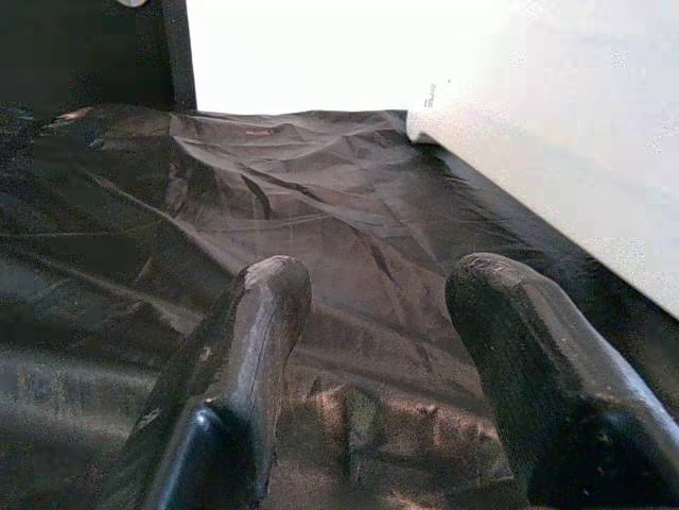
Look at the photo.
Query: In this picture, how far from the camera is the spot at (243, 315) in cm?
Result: 7.0
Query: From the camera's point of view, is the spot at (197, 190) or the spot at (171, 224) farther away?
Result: spot at (197, 190)
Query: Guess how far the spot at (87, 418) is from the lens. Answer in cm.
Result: 15.9
